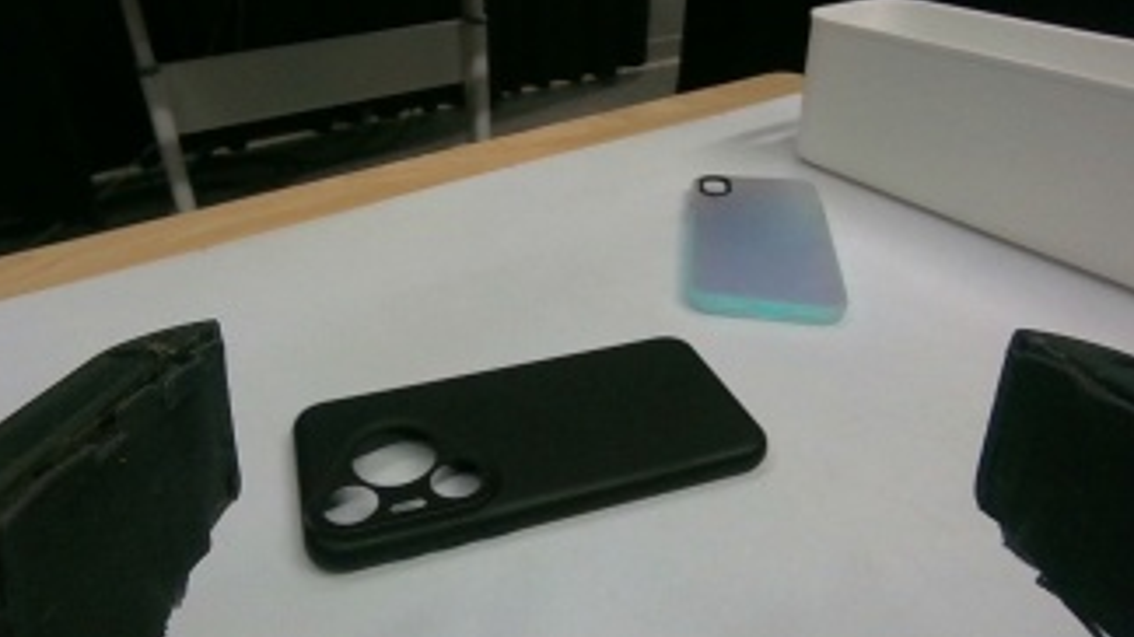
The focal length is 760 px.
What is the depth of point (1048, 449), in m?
0.070
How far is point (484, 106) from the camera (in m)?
1.953
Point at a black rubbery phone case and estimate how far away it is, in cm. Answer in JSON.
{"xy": [582, 432], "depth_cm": 27.5}
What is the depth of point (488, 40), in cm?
243.6
